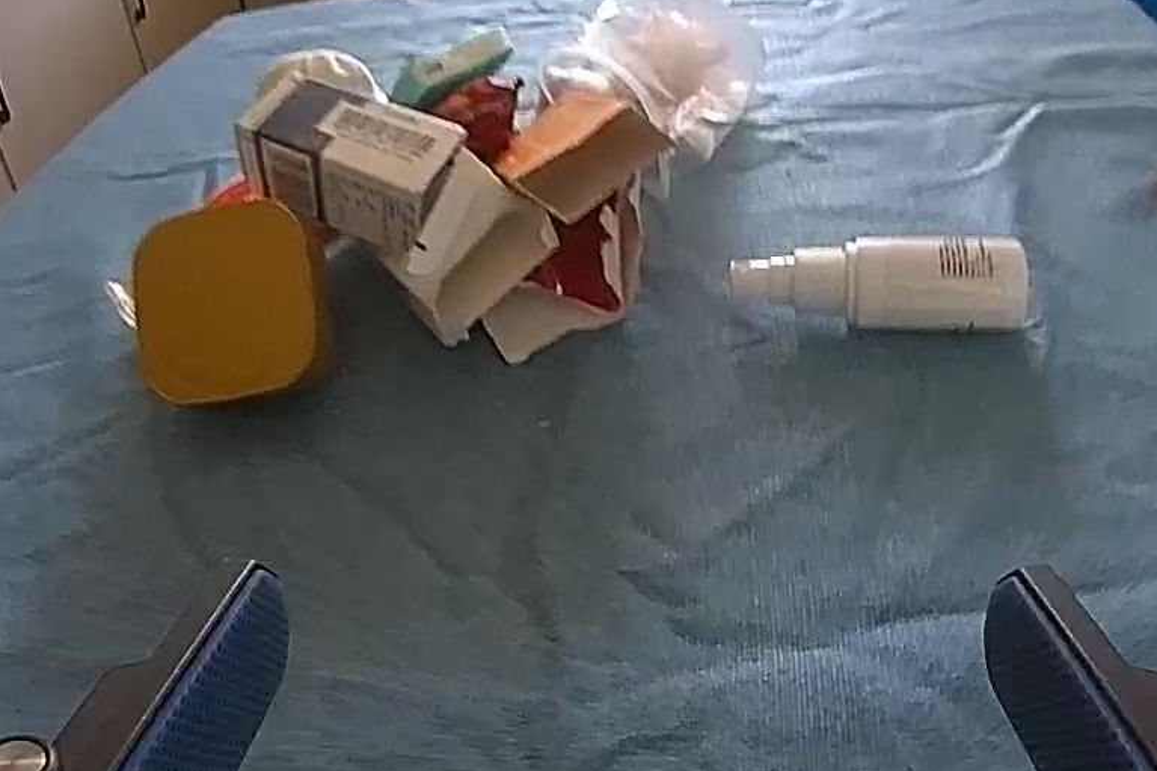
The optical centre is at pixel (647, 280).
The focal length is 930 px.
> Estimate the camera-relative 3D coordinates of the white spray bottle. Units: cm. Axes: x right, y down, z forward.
(8.4, -0.9, 29.1)
